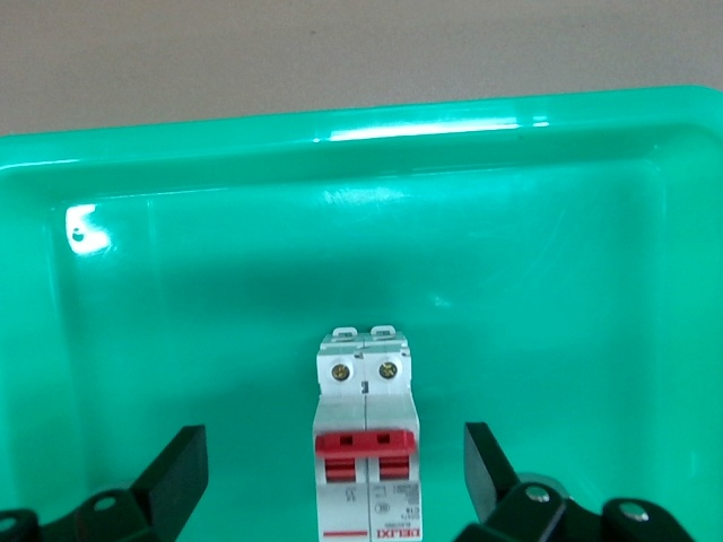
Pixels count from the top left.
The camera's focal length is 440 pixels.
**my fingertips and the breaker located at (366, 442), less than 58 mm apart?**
Yes

